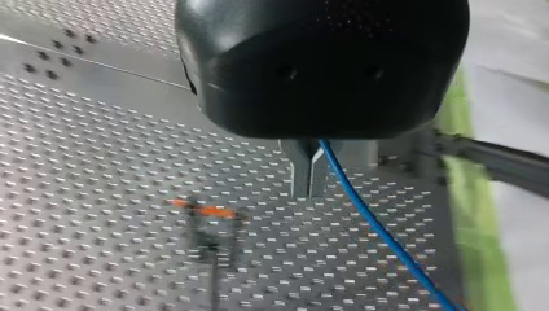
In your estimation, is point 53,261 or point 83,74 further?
point 83,74

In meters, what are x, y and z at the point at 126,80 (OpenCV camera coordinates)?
(-0.199, -0.113, 0.515)

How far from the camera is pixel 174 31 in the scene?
607 millimetres

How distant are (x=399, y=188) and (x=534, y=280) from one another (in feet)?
0.530

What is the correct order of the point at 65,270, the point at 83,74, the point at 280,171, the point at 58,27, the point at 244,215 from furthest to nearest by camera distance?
1. the point at 58,27
2. the point at 83,74
3. the point at 280,171
4. the point at 244,215
5. the point at 65,270

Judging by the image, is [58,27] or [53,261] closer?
[53,261]

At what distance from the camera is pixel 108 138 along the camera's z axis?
0.446 m

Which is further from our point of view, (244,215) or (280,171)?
(280,171)

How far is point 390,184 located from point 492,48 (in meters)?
0.452

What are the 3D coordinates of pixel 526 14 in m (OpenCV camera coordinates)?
(0.552, -0.341, 0.877)

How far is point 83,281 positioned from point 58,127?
0.197 meters

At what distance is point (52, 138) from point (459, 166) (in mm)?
481

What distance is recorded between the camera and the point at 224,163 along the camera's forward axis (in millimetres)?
447

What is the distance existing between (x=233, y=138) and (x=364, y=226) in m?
0.185

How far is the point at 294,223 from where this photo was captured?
40.7 cm

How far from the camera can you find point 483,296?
0.383 meters

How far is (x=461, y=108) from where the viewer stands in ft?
1.927

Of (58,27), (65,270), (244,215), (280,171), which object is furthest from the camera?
(58,27)

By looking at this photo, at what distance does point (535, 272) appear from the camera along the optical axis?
41.0 centimetres

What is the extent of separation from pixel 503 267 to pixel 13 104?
0.570 metres

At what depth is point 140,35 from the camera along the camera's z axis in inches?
23.05

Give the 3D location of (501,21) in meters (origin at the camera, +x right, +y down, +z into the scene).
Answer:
(0.469, -0.308, 0.830)

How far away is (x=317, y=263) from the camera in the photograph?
0.384 m
